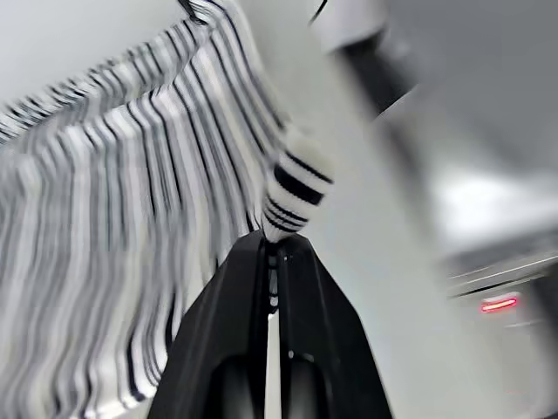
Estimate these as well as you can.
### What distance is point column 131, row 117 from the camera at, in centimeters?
25.8 cm.

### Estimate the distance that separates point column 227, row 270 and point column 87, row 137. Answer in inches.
10.9 in.

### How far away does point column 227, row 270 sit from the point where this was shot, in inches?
2.8 in.

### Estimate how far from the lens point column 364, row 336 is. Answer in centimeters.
5.9 cm.

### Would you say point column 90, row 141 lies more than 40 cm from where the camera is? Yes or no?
No.

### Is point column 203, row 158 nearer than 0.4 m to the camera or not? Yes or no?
Yes.

